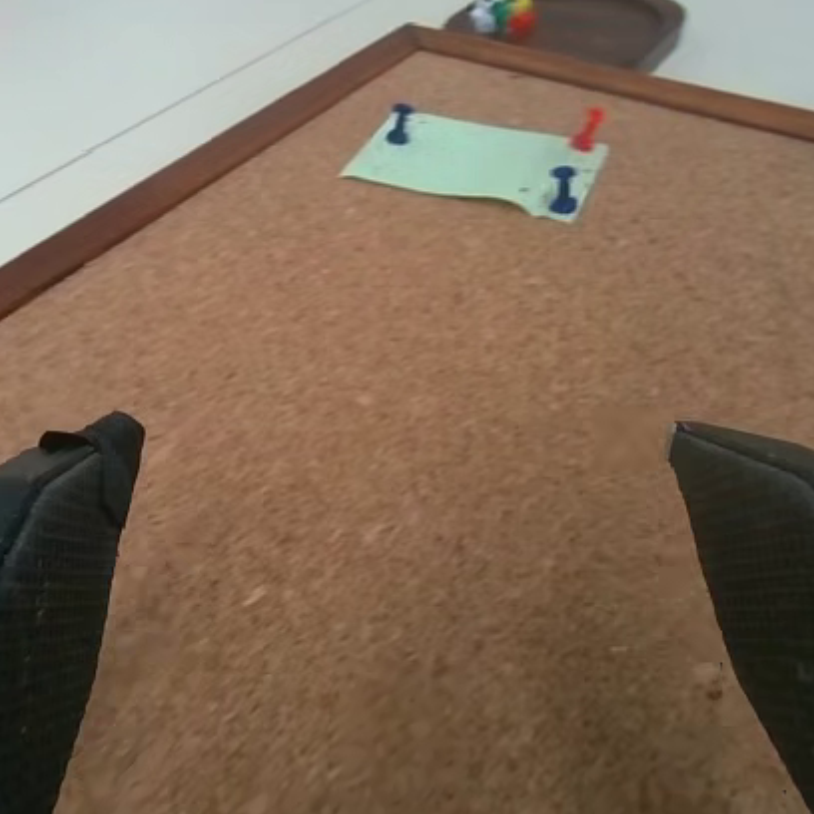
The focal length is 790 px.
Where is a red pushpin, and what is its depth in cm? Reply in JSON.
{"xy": [585, 140], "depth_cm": 26.2}
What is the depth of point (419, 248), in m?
0.224
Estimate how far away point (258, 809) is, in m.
0.120
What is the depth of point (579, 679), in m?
0.132
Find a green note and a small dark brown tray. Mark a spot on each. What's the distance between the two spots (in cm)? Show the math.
Green note: at (451, 156), depth ≈ 26.2 cm
Small dark brown tray: at (599, 24), depth ≈ 34.2 cm
Difference across the image ≈ 11.1 cm
Depth difference = 34.2 - 26.2 = 8.0 cm
Total distance = √(difference across the image² + depth difference²) = √(11.1² + 8.0²) = 13.7 cm
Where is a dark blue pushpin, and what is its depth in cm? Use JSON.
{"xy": [563, 174], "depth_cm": 22.9}
